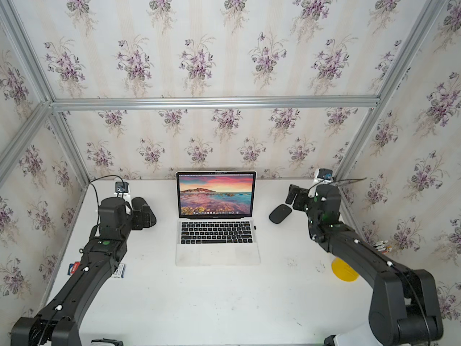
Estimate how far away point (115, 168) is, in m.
1.22
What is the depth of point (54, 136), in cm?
102.3
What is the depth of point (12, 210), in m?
0.80
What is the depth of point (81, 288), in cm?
48.9
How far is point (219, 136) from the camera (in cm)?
111.3
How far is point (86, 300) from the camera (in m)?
0.49
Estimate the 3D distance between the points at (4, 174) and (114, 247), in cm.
39.7
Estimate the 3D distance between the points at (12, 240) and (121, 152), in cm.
53.9
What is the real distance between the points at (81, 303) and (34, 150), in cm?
67.4
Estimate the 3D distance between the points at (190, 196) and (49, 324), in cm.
67.8
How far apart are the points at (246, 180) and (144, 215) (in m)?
0.42
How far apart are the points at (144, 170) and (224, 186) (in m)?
0.43
